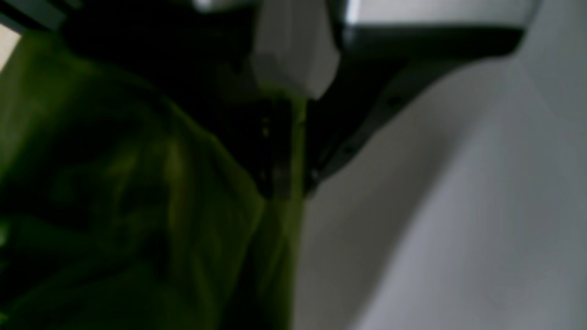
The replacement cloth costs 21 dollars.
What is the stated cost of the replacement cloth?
21 dollars
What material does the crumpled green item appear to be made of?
It appears to be made of fabric.
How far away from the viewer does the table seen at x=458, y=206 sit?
145mm
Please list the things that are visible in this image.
Dark gripper fingers, green cloth, pale surface
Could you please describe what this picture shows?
The picture is a dim, blurry close-up of a dark two-fingered gripper positioned at the edge of a crumpled green cloth on a pale grey surface.
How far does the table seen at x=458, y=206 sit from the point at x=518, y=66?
101mm
